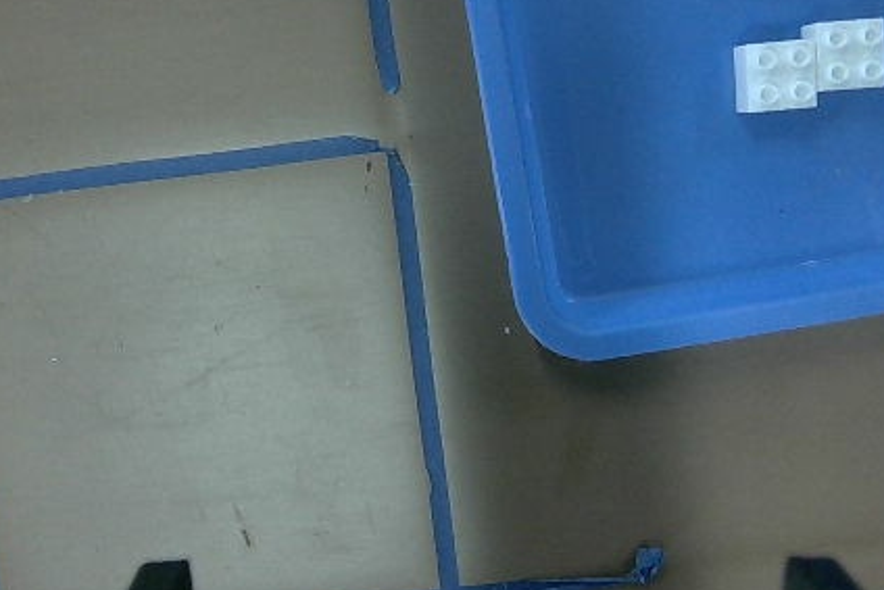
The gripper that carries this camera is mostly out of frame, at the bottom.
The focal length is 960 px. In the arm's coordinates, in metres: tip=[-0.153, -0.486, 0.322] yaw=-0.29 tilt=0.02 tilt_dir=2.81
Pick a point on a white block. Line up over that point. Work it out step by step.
White block: pixel (776, 71)
Spot straight below the gripper: (454, 268)
Gap right in the picture ~ 0.151 m
Gap up in the picture ~ 0.095 m
Picture right, in the arm's axes = (cos(yaw), sin(yaw)) = (cos(-0.29), sin(-0.29)) = (0.958, -0.286)
Picture up, in the arm's axes = (-sin(yaw), cos(yaw)) = (0.286, 0.958)
Move = gap right * picture right + gap up * picture up = 0.151 * (0.958, -0.286) + 0.095 * (0.286, 0.958) = (0.172, 0.048) m
New position = tip + move = (-0.153, -0.486) + (0.172, 0.048) = (0.019, -0.438) m
Length of the move = sqrt(0.172**2 + 0.048**2) = 0.179 m
Lined up before moving (within 0.02 m)? 0.179 >= 0.02, so no
